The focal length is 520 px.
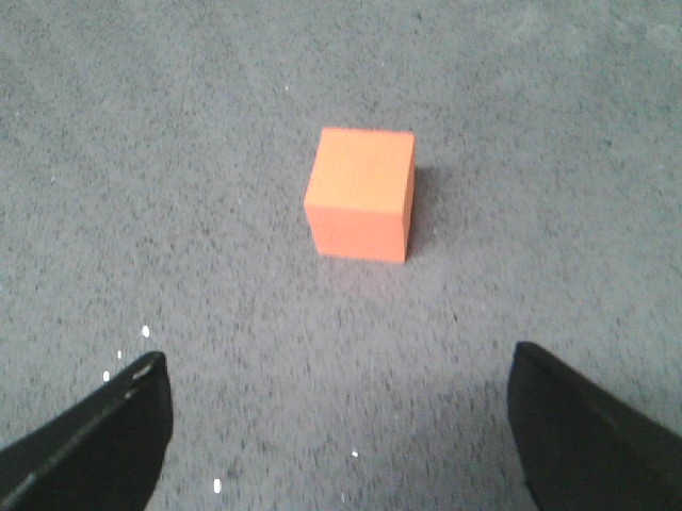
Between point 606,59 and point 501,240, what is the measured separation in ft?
0.625

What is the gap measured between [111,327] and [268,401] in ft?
0.400

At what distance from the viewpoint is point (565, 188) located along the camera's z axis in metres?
0.364

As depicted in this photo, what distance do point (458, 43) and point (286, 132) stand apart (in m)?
0.168

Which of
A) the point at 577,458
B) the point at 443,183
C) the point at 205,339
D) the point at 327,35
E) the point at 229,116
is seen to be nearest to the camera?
the point at 577,458

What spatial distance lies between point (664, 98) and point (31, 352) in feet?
1.580

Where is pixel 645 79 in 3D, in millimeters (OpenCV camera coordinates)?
(235, -125, 404)

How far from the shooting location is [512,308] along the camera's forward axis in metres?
0.325

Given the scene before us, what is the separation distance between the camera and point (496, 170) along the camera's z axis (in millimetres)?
379

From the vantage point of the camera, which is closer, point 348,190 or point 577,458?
point 577,458

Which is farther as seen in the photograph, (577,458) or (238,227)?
(238,227)

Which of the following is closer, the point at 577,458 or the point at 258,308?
the point at 577,458

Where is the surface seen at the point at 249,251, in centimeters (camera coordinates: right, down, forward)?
(-6.2, 0.6, 36.9)

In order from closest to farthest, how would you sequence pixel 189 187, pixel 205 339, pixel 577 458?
pixel 577 458, pixel 205 339, pixel 189 187

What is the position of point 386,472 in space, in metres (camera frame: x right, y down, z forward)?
(0.026, 0.125, 0.288)

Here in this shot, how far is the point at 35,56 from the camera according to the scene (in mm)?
508

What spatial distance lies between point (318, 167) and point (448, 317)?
0.405 ft

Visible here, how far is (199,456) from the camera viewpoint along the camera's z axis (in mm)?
304

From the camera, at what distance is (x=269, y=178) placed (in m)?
0.401

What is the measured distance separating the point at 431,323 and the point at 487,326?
34 millimetres

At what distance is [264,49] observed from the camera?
0.475 metres

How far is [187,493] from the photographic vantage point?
29.5 centimetres

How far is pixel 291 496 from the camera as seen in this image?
288 millimetres
